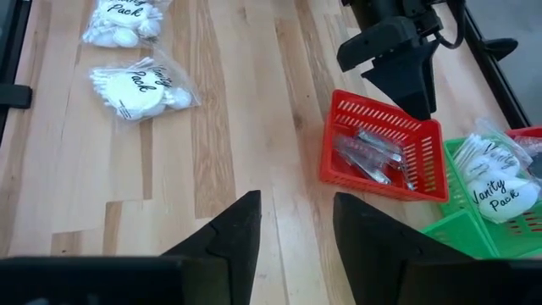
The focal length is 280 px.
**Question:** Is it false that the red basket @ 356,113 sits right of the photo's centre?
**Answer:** no

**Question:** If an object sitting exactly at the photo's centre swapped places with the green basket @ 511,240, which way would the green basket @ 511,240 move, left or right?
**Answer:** left

